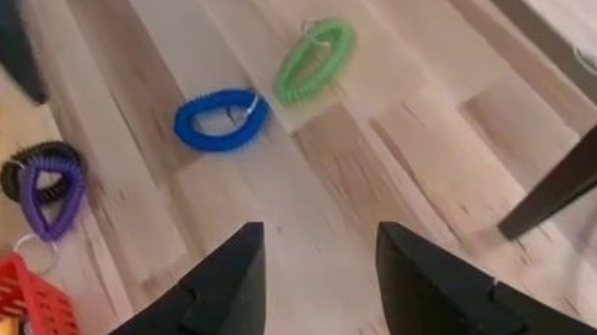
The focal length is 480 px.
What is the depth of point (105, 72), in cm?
34.4
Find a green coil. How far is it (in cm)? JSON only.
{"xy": [328, 34], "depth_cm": 31.6}
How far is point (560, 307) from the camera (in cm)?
23.7
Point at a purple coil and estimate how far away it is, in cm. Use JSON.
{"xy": [55, 165], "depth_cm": 30.2}
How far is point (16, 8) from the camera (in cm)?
20.9
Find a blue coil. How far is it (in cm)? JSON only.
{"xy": [231, 99], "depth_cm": 30.7}
